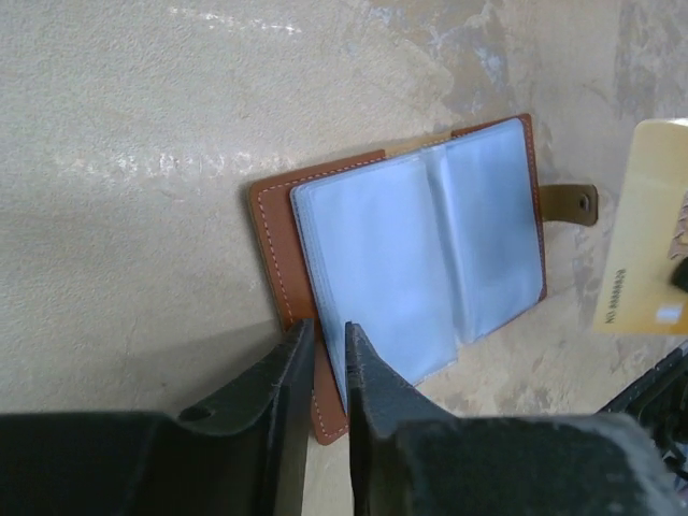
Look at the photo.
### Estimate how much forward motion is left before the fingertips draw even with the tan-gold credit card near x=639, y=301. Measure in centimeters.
1.7 cm

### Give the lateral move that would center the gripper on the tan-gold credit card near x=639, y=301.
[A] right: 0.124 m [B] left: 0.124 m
A

